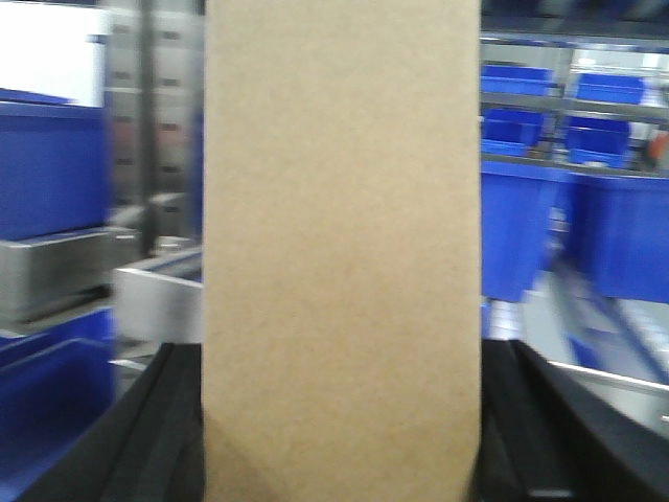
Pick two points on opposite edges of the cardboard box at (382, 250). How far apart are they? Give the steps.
True span ≈ 4.7 cm
Opposite edges: (205, 250), (479, 250)
Span in pixels = 479 - 205 = 274 px
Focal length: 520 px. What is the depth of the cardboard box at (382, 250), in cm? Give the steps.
Distance = focal length · true span / span in pixels = 520 · 4.7 / 274 = 8.9 cm
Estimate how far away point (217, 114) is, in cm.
9.0
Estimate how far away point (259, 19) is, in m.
0.090
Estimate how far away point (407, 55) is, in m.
0.089
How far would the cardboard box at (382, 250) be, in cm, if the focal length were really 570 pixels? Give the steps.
Distance = focal length · true span / span in pixels = 570 · 4.7 / 274 = 9.8 cm
